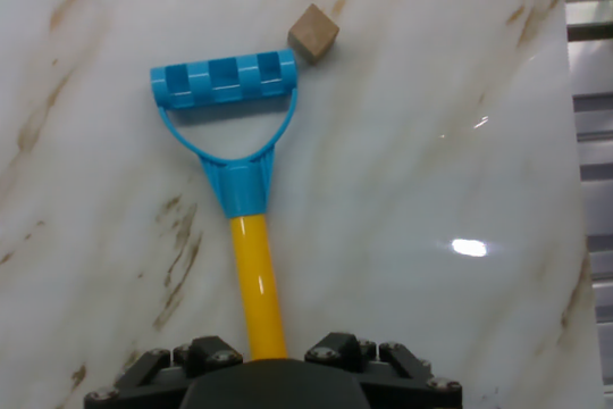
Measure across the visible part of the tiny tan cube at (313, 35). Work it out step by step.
Actual size ≈ 2.2 cm
Edges: (297, 21), (328, 49)
Apparent size = √((328 − 297)² + (49 − 21)²) = 42 px
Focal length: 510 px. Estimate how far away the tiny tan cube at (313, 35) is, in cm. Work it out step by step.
Distance = focal length × actual size ÷ apparent size = 510 × 2.2 ÷ 42 = 26.7 cm
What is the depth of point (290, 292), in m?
0.28
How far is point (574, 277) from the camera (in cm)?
28.5
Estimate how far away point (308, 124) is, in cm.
28.4
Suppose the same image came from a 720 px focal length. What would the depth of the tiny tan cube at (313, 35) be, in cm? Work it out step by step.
Distance = focal length × actual size ÷ apparent size = 720 × 2.2 ÷ 42 = 37.7 cm
